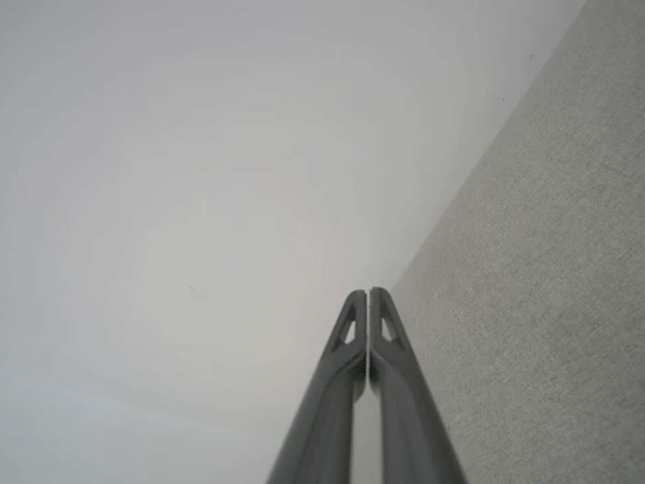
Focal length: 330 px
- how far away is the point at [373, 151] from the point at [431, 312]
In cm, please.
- 30.3 cm
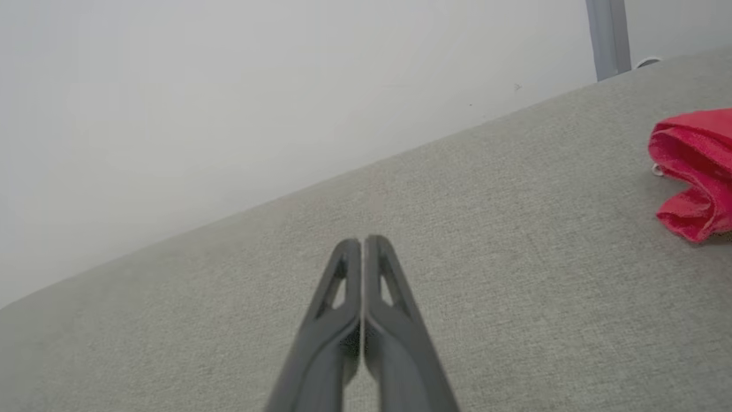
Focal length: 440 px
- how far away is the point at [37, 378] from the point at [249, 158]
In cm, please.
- 37.3 cm
